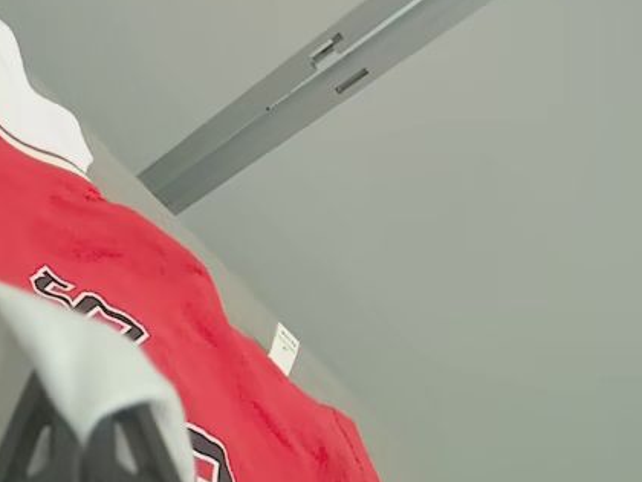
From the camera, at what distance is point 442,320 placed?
3.464 feet

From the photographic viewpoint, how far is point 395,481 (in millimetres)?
646

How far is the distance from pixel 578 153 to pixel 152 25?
1.560 ft

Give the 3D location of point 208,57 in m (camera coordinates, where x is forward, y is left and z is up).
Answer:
(0.801, 0.114, 0.189)

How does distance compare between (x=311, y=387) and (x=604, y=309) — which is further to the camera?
(x=604, y=309)

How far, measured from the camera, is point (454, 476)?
49.06 inches

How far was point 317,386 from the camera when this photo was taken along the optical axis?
0.609 m

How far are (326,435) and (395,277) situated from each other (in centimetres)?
51.1

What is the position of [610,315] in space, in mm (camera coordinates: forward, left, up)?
(1085, -344, -99)

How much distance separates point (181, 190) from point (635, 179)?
0.489 metres

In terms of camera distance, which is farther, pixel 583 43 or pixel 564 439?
pixel 564 439

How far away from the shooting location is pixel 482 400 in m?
1.152

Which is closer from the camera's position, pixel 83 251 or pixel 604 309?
pixel 83 251

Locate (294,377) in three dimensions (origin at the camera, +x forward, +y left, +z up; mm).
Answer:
(566, 18, -99)

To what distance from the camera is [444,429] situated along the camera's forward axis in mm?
1180

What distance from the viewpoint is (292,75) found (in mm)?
830

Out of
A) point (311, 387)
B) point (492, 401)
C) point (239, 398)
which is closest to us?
point (239, 398)

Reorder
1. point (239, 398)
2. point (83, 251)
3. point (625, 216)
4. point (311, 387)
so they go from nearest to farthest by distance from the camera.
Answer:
point (83, 251) → point (239, 398) → point (311, 387) → point (625, 216)

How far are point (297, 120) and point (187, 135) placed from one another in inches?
4.62

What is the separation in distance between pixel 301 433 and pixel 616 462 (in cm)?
92.5

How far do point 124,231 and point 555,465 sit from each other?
3.320 feet

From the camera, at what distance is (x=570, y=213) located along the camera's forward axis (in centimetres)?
98.6

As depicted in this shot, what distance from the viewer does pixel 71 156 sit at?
42.0cm
